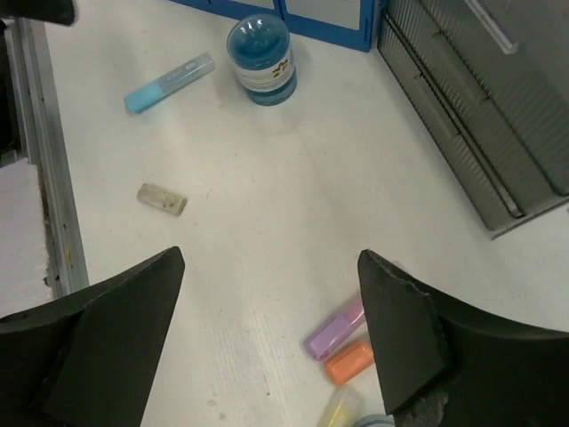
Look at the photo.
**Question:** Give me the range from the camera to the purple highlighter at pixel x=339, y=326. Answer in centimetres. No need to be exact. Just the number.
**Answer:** 31

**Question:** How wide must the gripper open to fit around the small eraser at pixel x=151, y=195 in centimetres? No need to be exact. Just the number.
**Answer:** 2

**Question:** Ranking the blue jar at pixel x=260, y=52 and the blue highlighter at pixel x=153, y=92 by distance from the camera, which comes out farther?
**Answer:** blue highlighter

